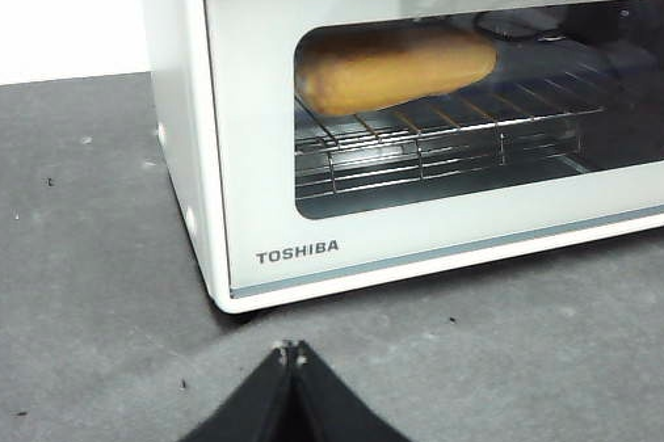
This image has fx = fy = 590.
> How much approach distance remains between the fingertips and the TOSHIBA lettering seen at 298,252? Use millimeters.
Roughly 168 mm.
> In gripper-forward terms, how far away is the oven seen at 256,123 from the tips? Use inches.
Approximately 5.8 in.
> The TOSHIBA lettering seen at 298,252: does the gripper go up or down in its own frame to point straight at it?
Move down.
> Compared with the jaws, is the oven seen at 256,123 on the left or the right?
From what I can see, left.
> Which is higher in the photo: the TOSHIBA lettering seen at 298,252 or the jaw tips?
In the photo, the TOSHIBA lettering seen at 298,252 appears higher than the jaw tips.
